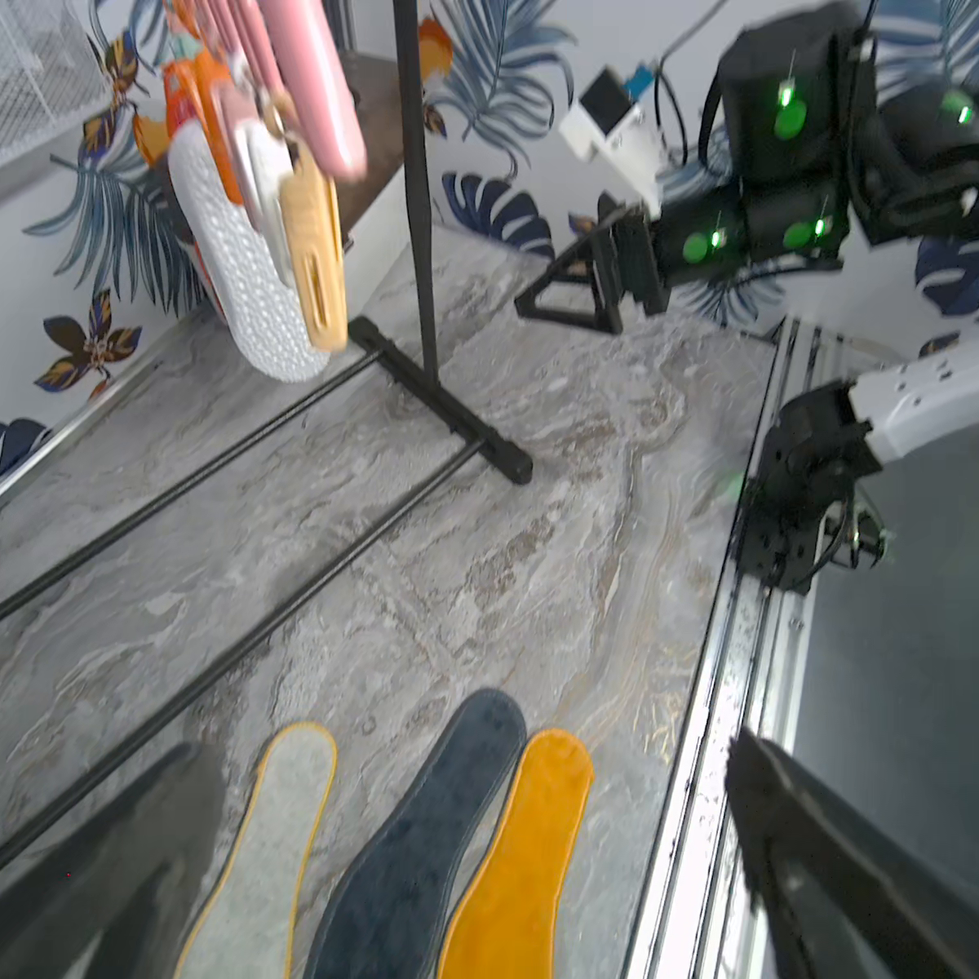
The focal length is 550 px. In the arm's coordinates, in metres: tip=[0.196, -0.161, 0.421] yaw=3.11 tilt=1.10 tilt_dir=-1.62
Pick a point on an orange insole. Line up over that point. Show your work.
Orange insole: at (502, 926)
Going straight down, the gripper lands at: (458, 864)
Error right in the image ≈ 0.033 m
Error up in the image ≈ -0.036 m
Image right, in the arm's axes = (cos(yaw), sin(yaw)) = (cos(3.11), sin(3.11)) = (-1.000, 0.032)
Image up, in the arm's axes = (-sin(yaw), cos(yaw)) = (-0.032, -1.000)
Move = error right × image right + error up × image up = 0.033 × (-1.000, 0.032) + (-0.036) × (-0.032, -1.000) = (-0.032, 0.037) m
Goal = tip + move = (0.196, -0.161) + (-0.032, 0.037) = (0.164, -0.124) m
Length of the move = √((-0.032)² + 0.037²) = 0.049 m
Lined up already (within 0.02 m)? 0.049 ≥ 0.02, so no
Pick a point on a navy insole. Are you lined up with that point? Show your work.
Navy insole: at (383, 926)
Going straight down, the gripper lands at: (458, 864)
Error right in the image ≈ -0.055 m
Error up in the image ≈ -0.036 m
Image right, in the arm's axes = (cos(yaw), sin(yaw)) = (cos(3.11), sin(3.11)) = (-1.000, 0.032)
Image up, in the arm's axes = (-sin(yaw), cos(yaw)) = (-0.032, -1.000)
Move = error right × image right + error up × image up = -0.055 × (-1.000, 0.032) + (-0.036) × (-0.032, -1.000) = (0.056, 0.034) m
Goal = tip + move = (0.196, -0.161) + (0.056, 0.034) = (0.252, -0.127) m
Length of the move = √(0.056² + 0.034²) = 0.066 m
Lined up (within 0.02 m)? 0.066 ≥ 0.02, so no
